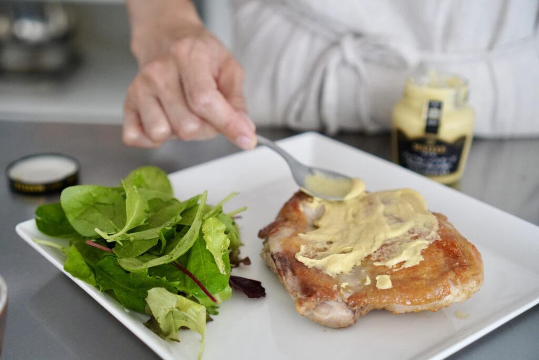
depth to the mustard jar (inches): 28
the jar lid at (x=42, y=173) → point (x=161, y=276) length (inches): 9
farther item, the jar lid vs point (x=361, y=261): jar lid
range the mustard jar at (x=433, y=126) to point (x=315, y=40) (inches): 7
point (x=315, y=40) z distance from camera (inches): 32
real distance point (x=361, y=261) to point (x=181, y=160) (inches): 11
estimated depth of point (x=161, y=276) (inches): 21
depth at point (x=181, y=160) (inches): 30
